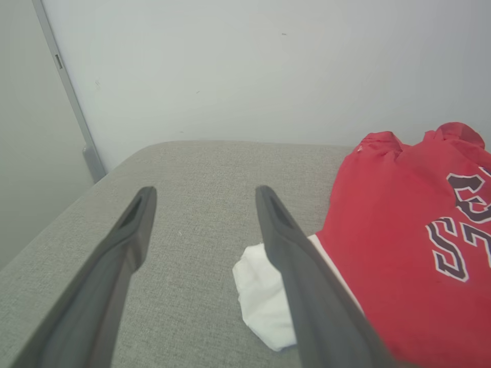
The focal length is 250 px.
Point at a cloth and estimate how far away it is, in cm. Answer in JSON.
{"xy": [258, 277], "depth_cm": 19.8}
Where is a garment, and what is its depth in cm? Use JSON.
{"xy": [431, 235], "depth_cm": 21.8}
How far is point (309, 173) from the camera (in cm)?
34.6
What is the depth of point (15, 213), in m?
0.616
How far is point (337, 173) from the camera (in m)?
0.335
